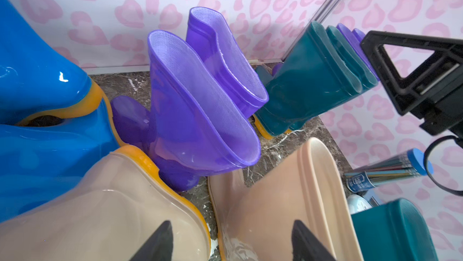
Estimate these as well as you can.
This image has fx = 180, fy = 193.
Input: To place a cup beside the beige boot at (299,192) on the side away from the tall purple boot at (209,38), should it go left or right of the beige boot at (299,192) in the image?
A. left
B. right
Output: B. right
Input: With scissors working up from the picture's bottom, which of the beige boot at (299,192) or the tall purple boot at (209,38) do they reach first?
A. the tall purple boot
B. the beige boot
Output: B. the beige boot
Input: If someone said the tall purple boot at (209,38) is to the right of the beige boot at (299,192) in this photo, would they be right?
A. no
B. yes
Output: A. no
